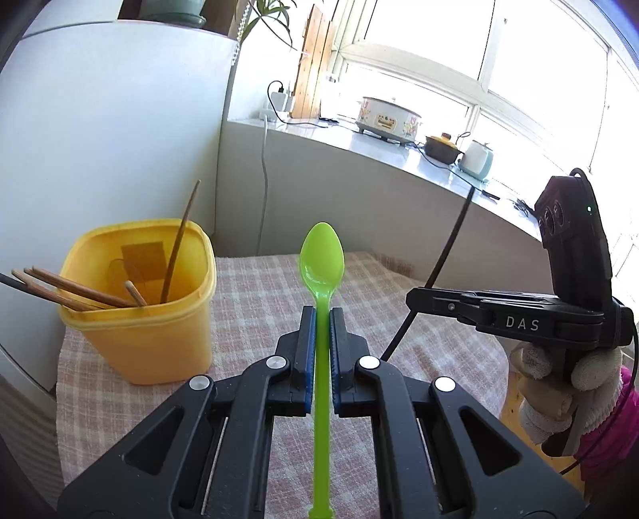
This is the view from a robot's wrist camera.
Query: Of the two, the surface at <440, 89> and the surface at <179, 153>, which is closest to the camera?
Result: It looks like the surface at <179, 153> is nearer.
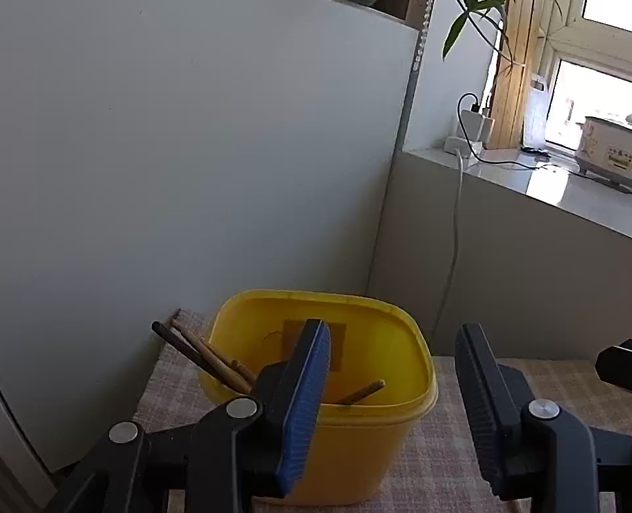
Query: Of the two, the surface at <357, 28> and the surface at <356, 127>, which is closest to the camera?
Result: It looks like the surface at <357, 28> is nearer.
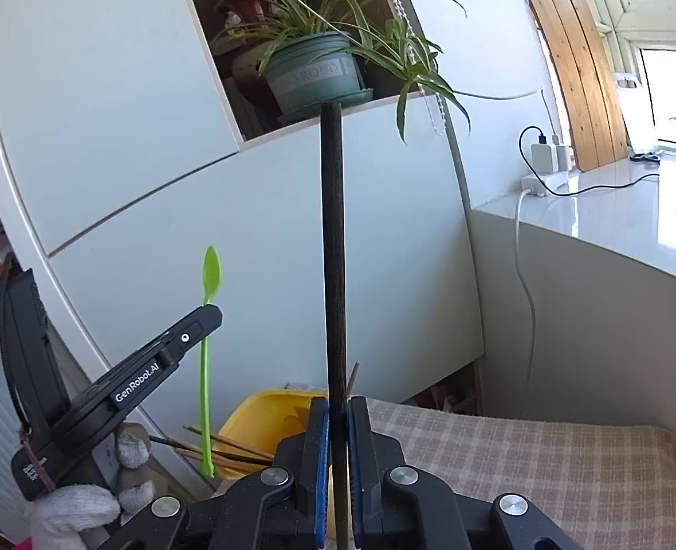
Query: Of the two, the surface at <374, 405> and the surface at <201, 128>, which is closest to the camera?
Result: It looks like the surface at <201, 128> is nearer.
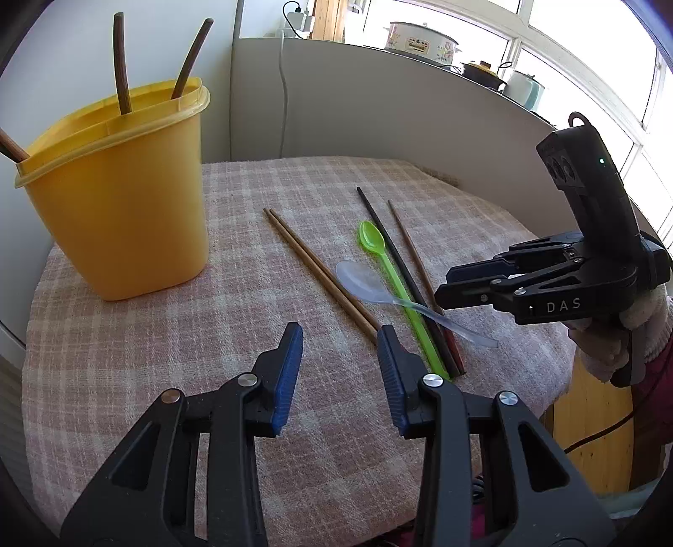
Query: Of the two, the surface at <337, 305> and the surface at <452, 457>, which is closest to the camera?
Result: It looks like the surface at <452, 457> is nearer.
